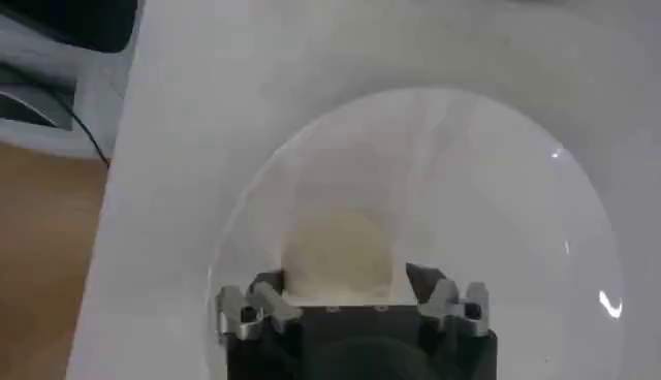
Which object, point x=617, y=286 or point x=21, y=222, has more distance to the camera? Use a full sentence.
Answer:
Of point x=617, y=286 and point x=21, y=222, the one farther from the camera is point x=21, y=222.
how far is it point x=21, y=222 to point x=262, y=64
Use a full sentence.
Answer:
In the real scene, point x=21, y=222 and point x=262, y=64 are separated by 0.897 m, point to point.
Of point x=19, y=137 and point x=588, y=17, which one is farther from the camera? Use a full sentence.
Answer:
Comparing point x=588, y=17 with point x=19, y=137, the object at greater depth is point x=19, y=137.
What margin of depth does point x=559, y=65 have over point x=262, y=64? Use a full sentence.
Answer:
Along the viewing axis, point x=559, y=65 lies beyond point x=262, y=64 by 0.042 m.
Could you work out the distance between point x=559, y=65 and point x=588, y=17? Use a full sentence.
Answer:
Point x=559, y=65 and point x=588, y=17 sit about 0.053 m from each other.
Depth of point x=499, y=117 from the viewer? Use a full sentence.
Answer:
The distance from the camera to point x=499, y=117 is 0.247 m.
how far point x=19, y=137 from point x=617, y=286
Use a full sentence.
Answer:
distance from point x=19, y=137 to point x=617, y=286 is roughly 0.970 m
